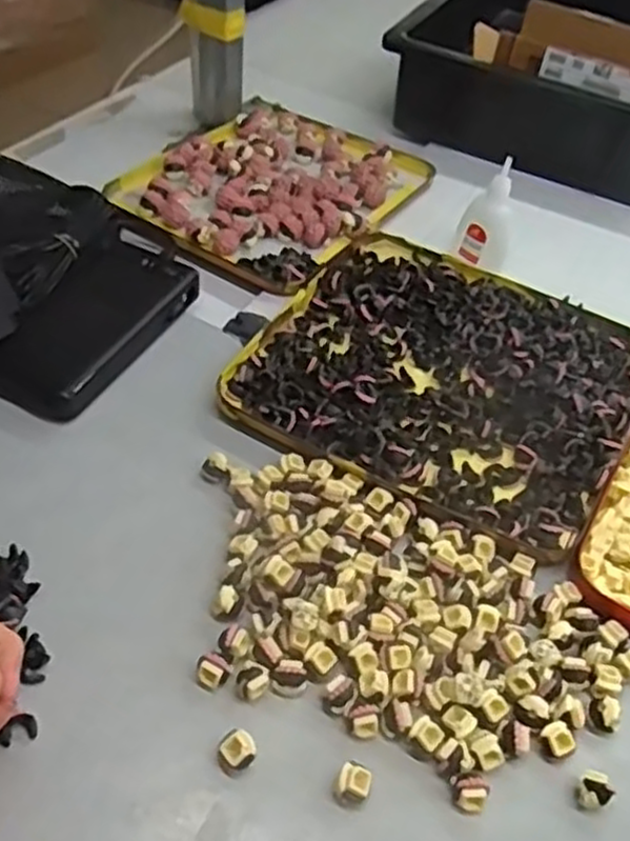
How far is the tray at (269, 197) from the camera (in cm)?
68.8
